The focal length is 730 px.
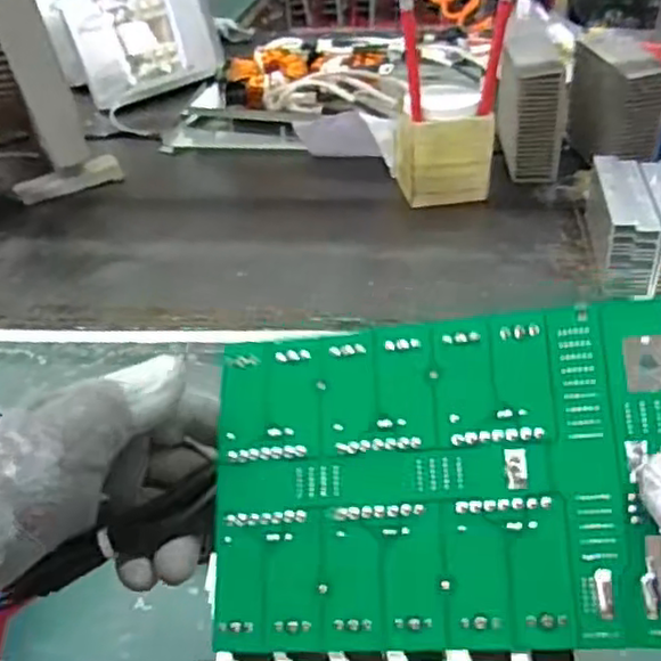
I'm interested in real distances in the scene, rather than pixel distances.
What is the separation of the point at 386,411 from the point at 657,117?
0.786 meters

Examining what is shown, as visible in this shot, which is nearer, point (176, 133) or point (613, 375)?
point (613, 375)

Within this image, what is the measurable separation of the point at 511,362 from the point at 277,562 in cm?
11.9

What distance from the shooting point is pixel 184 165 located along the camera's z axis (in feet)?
3.702

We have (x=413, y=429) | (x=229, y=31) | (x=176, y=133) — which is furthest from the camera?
(x=229, y=31)

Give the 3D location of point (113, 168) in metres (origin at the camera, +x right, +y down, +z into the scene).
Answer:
(-0.305, -0.228, 1.055)

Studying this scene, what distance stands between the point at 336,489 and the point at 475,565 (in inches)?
2.36

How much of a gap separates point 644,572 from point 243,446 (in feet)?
0.517

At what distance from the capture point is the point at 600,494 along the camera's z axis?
253mm

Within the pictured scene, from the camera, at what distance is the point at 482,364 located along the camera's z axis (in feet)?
0.923

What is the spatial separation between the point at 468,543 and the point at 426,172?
0.719 meters

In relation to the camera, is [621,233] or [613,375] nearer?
[613,375]

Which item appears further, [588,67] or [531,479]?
[588,67]

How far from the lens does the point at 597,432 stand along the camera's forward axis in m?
0.260

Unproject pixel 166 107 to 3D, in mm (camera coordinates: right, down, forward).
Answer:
(-277, -378, 1275)

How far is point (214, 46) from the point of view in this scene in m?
1.473

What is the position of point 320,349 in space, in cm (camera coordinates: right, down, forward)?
(-0.4, 0.8, 30.3)

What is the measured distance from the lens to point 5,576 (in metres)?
0.277

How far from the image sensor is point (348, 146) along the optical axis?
104.6 centimetres

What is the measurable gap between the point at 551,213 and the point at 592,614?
0.762 m

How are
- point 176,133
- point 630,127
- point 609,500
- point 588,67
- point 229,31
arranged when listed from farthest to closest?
point 229,31 > point 176,133 > point 588,67 > point 630,127 > point 609,500

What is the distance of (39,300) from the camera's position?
0.824 m

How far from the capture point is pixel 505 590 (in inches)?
9.90
